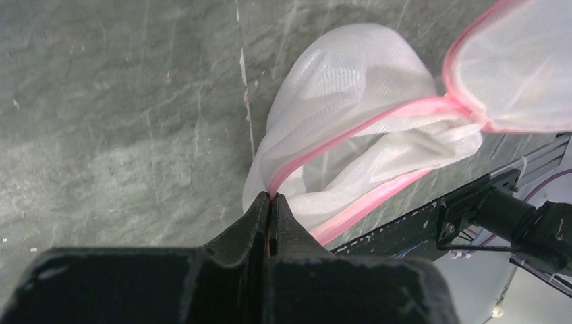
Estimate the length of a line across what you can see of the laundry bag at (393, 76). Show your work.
Actual size ~ 12.1 cm
Edge pixels: (369, 23), (436, 167)
Apparent size = sqrt((436 - 369)**2 + (167 - 23)**2) = 159 px
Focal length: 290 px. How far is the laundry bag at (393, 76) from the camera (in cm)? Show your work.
Depth = focal length * actual size / apparent size = 290 * 12.1 / 159 = 22.1 cm
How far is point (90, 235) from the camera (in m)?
0.190
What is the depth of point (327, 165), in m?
0.215
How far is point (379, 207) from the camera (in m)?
0.337
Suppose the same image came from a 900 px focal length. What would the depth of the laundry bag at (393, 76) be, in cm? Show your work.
Depth = focal length * actual size / apparent size = 900 * 12.1 / 159 = 68.5 cm
